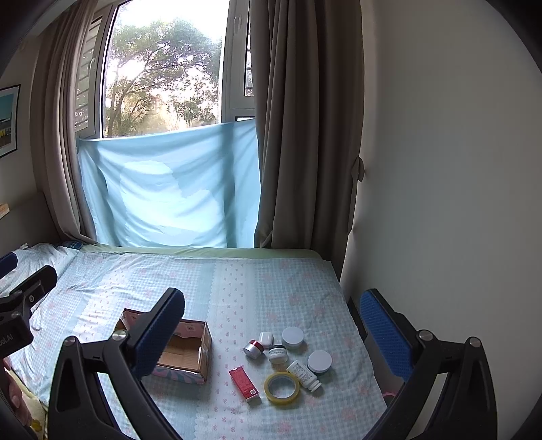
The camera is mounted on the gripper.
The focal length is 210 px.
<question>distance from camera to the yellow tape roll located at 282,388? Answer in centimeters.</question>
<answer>roughly 45.7 cm</answer>
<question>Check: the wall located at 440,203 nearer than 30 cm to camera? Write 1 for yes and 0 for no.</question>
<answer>0</answer>
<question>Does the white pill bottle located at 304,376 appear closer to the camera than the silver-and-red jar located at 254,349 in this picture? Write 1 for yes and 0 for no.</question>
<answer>1</answer>
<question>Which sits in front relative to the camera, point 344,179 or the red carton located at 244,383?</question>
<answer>the red carton located at 244,383</answer>
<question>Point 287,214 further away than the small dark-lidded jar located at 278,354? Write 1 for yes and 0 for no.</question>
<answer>1</answer>
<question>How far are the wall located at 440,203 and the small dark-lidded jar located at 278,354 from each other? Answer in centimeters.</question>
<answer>roughly 62.8 cm</answer>
